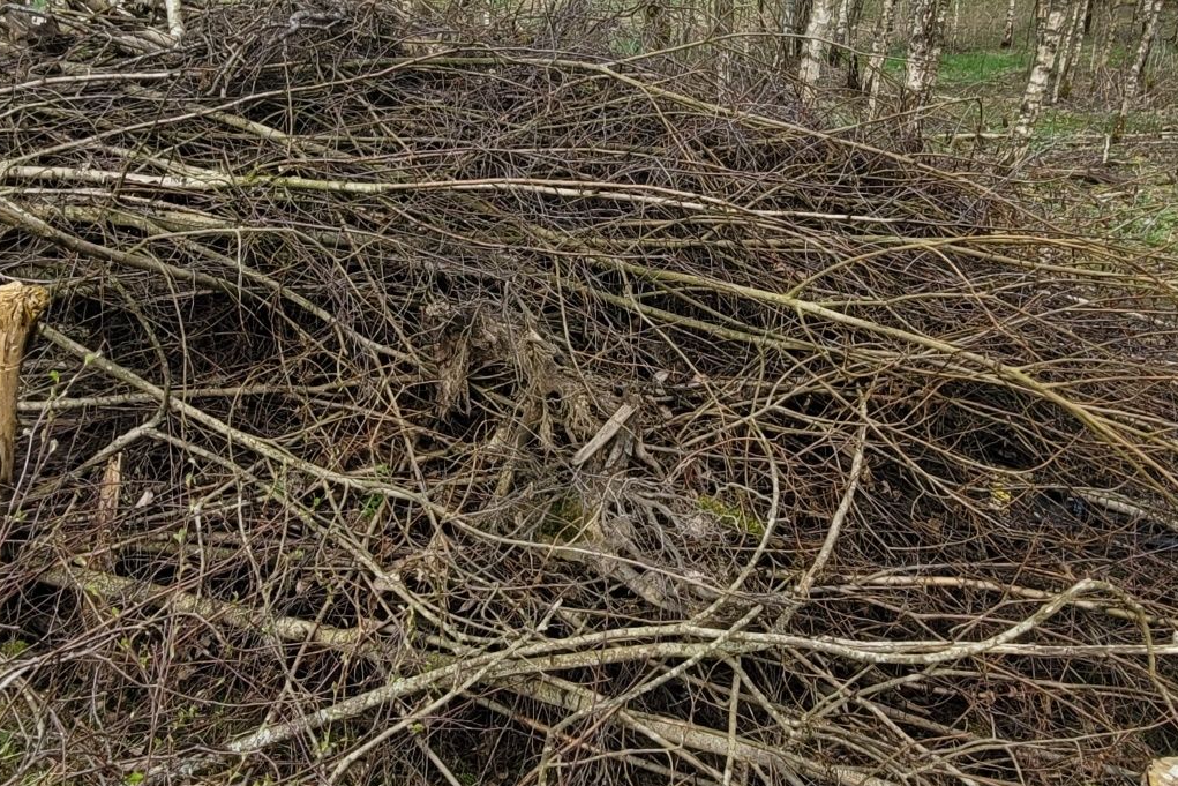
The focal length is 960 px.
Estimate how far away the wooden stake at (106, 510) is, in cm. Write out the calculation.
Opposite edges: (113, 454), (101, 570)
True size ~ 35.5 cm
Apparent size = sqrt((113 - 101)**2 + (570 - 454)**2) = 117 px
Distance = focal length * true size / apparent size = 960 * 35.5 / 117 = 291.3 cm
